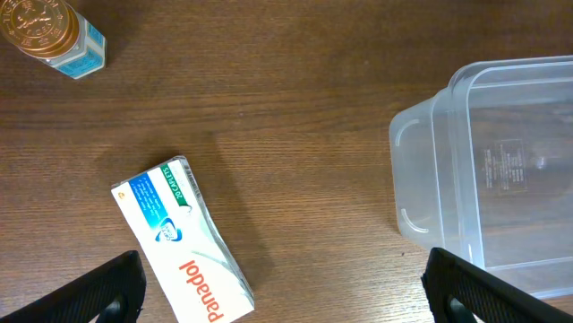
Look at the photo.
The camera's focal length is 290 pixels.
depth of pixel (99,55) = 20.9 centimetres
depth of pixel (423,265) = 25.4 centimetres
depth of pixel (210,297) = 19.7 centimetres
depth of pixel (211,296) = 19.7 centimetres
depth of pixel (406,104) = 25.7 centimetres
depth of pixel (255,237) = 23.5 centimetres
